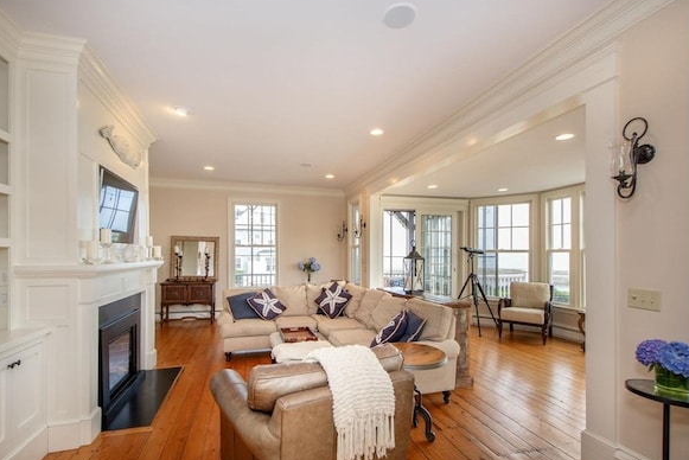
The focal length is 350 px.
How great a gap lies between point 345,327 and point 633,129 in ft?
10.5

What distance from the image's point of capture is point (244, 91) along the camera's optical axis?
2.93m

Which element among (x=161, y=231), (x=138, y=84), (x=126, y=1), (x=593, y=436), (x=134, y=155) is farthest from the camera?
(x=161, y=231)

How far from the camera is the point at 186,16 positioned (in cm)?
197

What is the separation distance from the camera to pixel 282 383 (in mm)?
1575

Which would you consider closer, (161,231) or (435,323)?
(435,323)

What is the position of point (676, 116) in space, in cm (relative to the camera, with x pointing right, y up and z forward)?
(165, 56, 178)

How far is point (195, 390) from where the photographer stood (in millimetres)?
3373

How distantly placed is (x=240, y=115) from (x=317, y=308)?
2.84 meters

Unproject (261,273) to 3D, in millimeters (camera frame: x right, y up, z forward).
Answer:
(-1725, -895, 7323)

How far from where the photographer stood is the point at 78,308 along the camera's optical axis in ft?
7.66

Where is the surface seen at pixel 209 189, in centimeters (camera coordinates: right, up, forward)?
(-270, 82, 700)

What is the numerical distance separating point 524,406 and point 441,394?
0.70m

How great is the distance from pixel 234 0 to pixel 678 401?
2.81 m

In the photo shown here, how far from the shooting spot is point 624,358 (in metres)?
2.03

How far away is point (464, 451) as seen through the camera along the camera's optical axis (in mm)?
2413

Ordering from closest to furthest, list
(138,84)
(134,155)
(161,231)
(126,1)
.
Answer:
(126,1) → (138,84) → (134,155) → (161,231)

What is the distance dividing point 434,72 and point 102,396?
3.48 m

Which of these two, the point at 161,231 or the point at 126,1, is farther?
the point at 161,231

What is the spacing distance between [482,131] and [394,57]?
1.14 metres

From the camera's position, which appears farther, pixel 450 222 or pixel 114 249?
pixel 450 222

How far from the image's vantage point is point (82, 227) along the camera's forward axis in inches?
96.8

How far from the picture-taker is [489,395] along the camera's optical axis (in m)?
3.38
